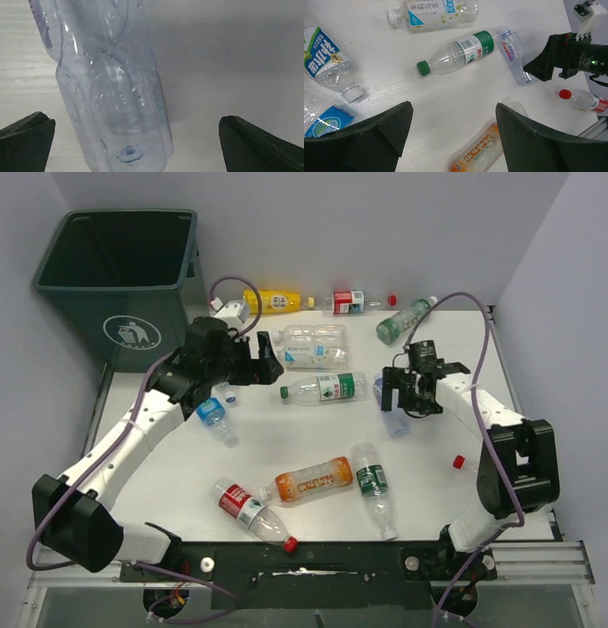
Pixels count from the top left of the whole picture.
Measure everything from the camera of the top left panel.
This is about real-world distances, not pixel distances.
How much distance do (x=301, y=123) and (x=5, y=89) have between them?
0.212 metres

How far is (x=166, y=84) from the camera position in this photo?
0.670ft

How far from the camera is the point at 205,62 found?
0.198m

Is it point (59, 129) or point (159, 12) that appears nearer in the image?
point (159, 12)

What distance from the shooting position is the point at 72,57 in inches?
6.10

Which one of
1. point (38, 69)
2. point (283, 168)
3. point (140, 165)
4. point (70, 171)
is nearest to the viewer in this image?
point (283, 168)

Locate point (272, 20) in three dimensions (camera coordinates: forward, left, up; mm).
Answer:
(186, -75, 40)

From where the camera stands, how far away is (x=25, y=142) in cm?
11.4

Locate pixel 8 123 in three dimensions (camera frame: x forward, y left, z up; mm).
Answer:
(218, 108, -28)

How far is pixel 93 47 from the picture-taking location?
0.155m

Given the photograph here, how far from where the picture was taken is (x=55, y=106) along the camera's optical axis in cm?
21.2

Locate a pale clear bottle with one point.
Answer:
[105, 70]

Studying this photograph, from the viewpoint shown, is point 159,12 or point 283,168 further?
point 159,12

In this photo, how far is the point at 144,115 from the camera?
6.86 inches

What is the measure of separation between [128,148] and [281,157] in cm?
10.1

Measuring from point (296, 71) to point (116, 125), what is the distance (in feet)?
0.405

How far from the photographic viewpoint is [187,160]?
229 millimetres

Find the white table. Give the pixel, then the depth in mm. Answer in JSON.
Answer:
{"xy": [298, 1], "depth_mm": 181}
